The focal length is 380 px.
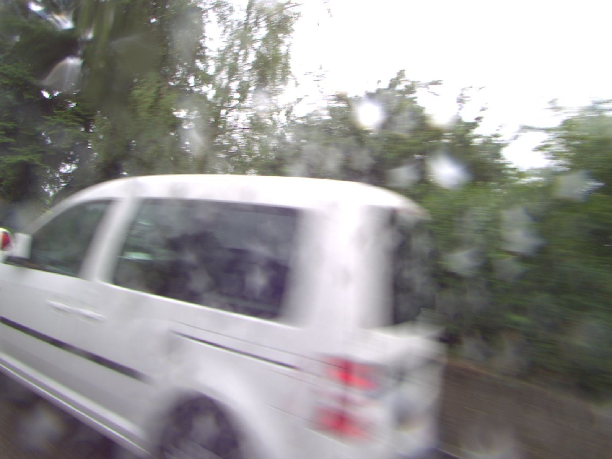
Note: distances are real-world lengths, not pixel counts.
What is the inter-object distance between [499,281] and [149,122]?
766 centimetres

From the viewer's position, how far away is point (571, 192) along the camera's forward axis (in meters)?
5.04

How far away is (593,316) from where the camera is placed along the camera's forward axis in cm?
421

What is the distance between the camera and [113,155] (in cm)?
1027

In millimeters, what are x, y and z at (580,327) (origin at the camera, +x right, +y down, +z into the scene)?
(3098, 1076, 4323)

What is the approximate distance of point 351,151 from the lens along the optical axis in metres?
6.11

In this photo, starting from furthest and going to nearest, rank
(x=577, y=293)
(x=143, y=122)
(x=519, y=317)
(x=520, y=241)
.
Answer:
(x=143, y=122)
(x=519, y=317)
(x=520, y=241)
(x=577, y=293)

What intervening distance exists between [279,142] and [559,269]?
14.6 feet

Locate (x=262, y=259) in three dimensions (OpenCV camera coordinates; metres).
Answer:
(-0.24, 0.16, 2.09)

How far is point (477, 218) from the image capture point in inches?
212

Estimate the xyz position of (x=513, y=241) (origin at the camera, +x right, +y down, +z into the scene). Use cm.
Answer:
(268, 15, 495)

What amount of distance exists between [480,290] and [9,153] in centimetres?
1427

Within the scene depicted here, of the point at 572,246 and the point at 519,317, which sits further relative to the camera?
the point at 519,317

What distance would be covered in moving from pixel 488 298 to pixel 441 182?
3605 mm

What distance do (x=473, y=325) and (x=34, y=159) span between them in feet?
37.0

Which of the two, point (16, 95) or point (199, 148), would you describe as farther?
point (16, 95)

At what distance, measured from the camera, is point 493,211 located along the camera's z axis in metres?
5.11

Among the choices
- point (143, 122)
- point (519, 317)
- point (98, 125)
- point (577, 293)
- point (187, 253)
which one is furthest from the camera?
point (98, 125)

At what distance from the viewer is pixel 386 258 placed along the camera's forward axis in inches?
68.6

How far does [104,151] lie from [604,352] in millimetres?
10958

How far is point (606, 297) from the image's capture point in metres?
4.27

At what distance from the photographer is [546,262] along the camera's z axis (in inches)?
193

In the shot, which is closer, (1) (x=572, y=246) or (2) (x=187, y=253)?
(2) (x=187, y=253)
